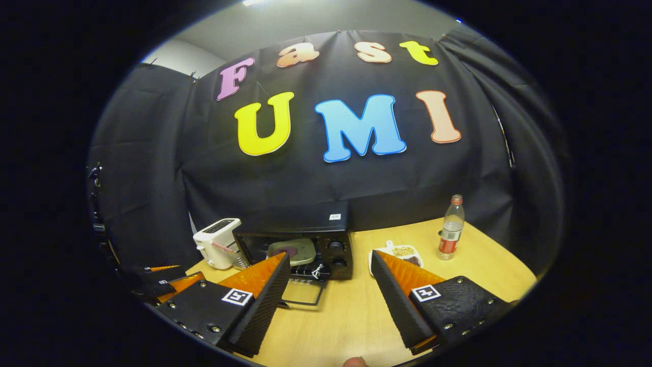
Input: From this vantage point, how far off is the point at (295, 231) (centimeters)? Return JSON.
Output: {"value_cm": 37.2}
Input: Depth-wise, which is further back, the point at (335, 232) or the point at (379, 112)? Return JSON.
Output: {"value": "point at (379, 112)"}
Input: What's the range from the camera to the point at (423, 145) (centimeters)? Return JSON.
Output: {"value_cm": 57.4}
